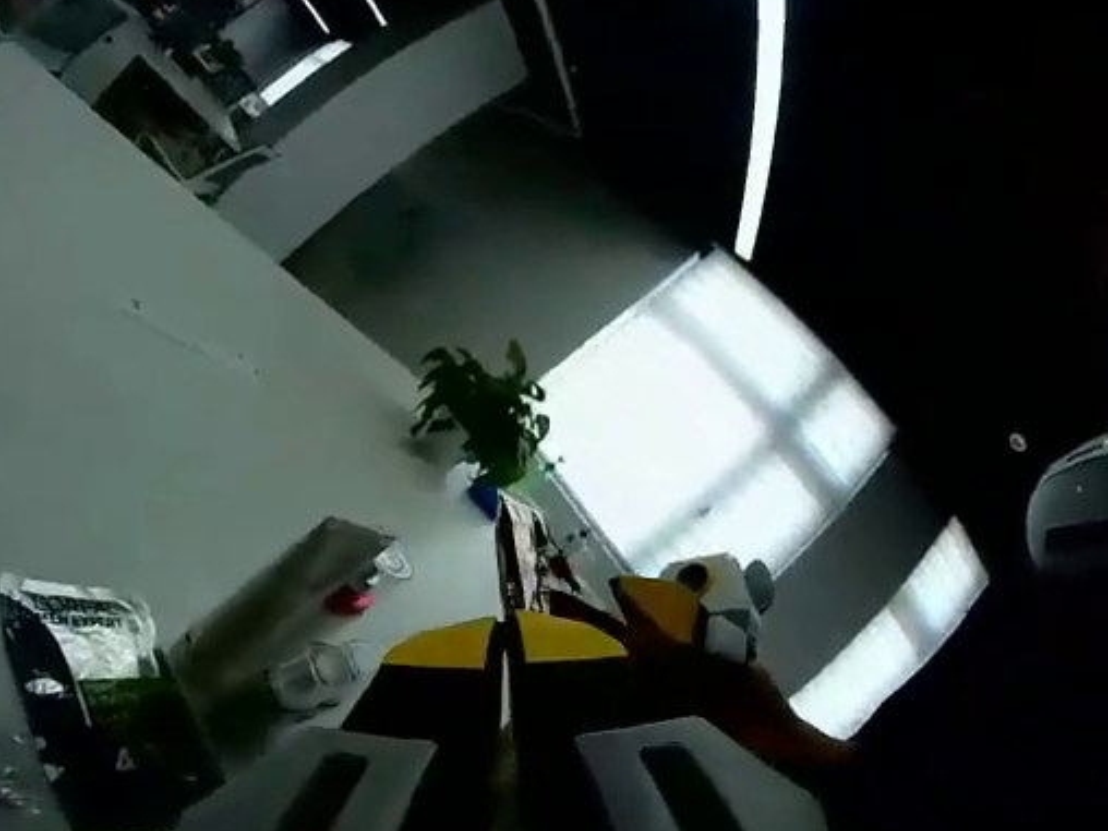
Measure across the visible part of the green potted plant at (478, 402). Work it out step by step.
Actual size ≈ 33.7 cm
Endpoints: (474, 357), (486, 483)
Size in pixels = √((486 − 474)² + (483 − 357)²) = 127 px
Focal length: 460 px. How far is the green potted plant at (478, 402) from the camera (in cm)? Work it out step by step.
Distance from the camera = focal length × actual size ÷ size in pixels = 460 × 33.7 ÷ 127 = 122.1 cm
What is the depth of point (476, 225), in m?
3.269
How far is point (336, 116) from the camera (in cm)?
236.4
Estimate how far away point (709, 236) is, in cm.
274.4
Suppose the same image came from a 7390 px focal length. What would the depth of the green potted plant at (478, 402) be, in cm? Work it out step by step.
Distance from the camera = focal length × actual size ÷ size in pixels = 7390 × 33.7 ÷ 127 = 1961.0 cm
